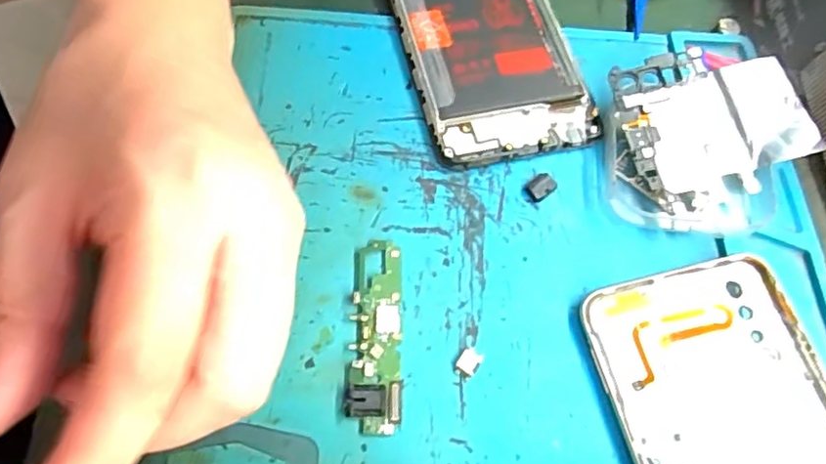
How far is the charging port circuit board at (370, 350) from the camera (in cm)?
21.4
